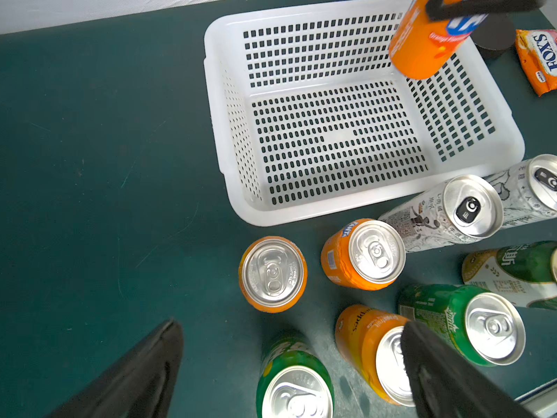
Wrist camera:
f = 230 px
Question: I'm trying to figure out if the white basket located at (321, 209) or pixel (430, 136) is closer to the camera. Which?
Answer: white basket located at (321, 209)

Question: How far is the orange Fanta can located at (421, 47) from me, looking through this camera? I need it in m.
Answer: 0.219

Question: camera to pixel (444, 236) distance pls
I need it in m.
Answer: 0.205

